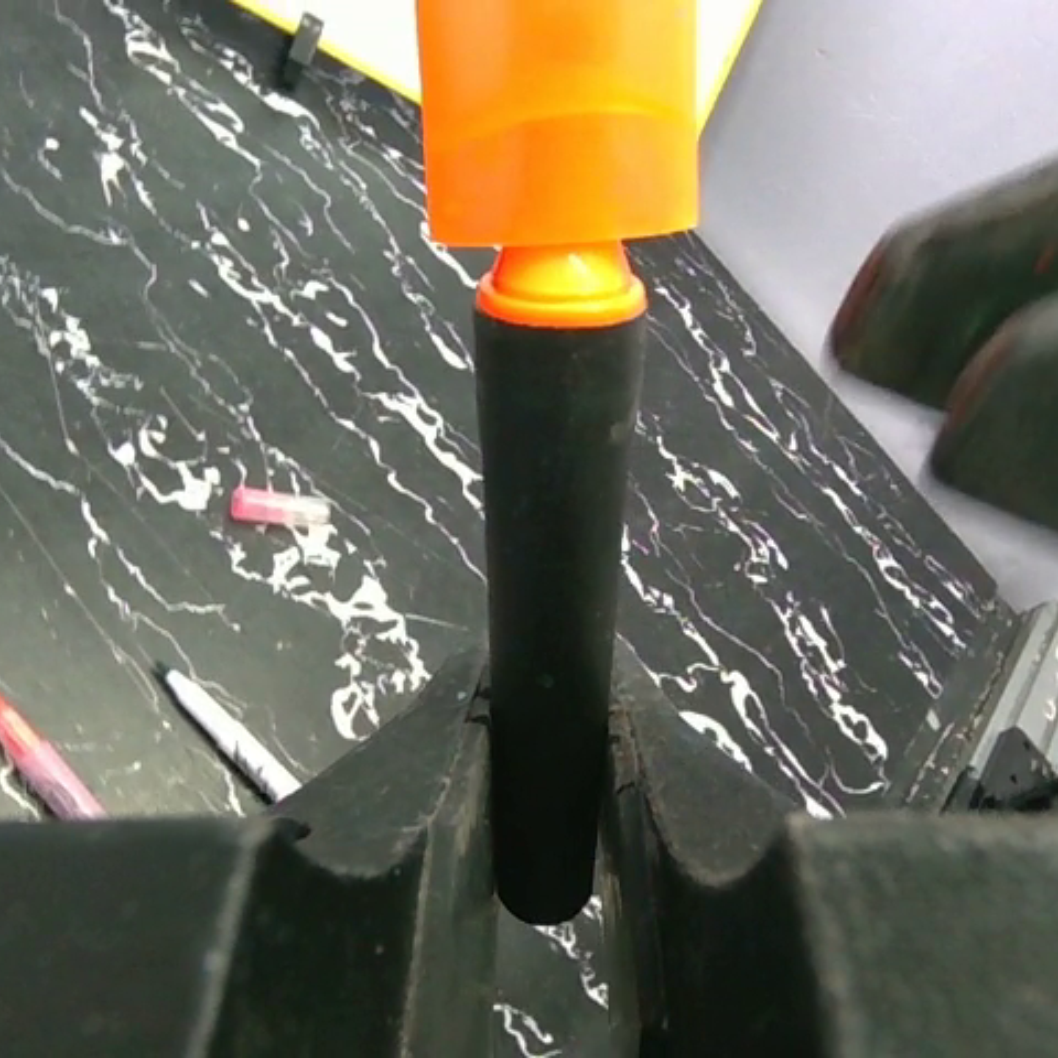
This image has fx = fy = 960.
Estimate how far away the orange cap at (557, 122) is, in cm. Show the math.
Actual size: about 2.4 cm
Edges: (423, 124), (694, 120)
Size in the image = sqrt((694 - 423)^2 + (124 - 120)^2) = 271 px
Depth = focal length * actual size / size in the image = 960 * 2.4 / 271 = 8.5 cm
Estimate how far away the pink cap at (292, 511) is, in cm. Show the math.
Actual size: about 3.9 cm
Edges: (232, 502), (328, 517)
Size in the image = sqrt((328 - 232)^2 + (517 - 502)^2) = 97 px
Depth = focal length * actual size / size in the image = 960 * 3.9 / 97 = 38.6 cm
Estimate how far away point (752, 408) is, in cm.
68.0
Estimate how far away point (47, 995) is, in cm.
3.0
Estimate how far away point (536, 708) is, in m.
0.104
